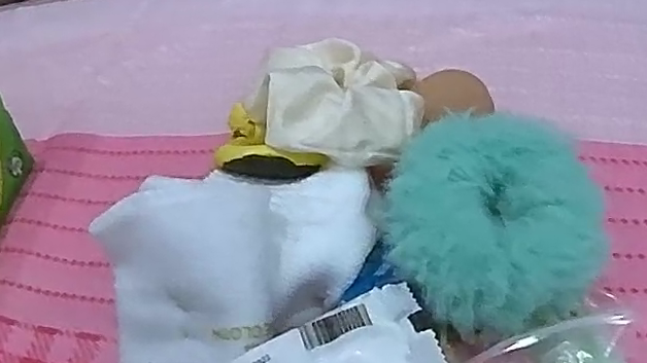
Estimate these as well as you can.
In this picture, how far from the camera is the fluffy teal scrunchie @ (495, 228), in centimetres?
From the lens, the fluffy teal scrunchie @ (495, 228) is about 19.7 centimetres away.
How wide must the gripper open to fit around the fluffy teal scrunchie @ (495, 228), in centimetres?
The fluffy teal scrunchie @ (495, 228) is roughly 7.3 centimetres across.
